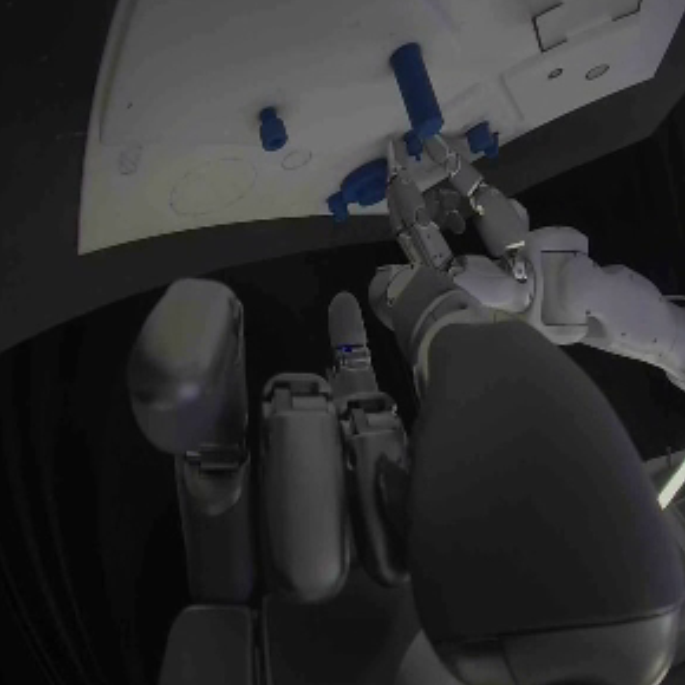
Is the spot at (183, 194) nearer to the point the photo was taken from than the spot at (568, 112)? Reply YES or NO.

YES.

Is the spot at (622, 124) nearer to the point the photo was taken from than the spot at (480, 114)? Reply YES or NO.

NO.

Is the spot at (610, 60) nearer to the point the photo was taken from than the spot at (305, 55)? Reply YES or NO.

NO.

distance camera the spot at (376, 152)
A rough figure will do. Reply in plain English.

In this image, the depth of the spot at (376, 152) is roughly 0.26 m.

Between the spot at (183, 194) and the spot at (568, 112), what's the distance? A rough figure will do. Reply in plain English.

The spot at (568, 112) lies at a distance from the spot at (183, 194) of about 0.38 m.

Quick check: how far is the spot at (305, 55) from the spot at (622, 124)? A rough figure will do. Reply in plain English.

Taking depth into account, the spot at (305, 55) and the spot at (622, 124) are 0.52 m apart.

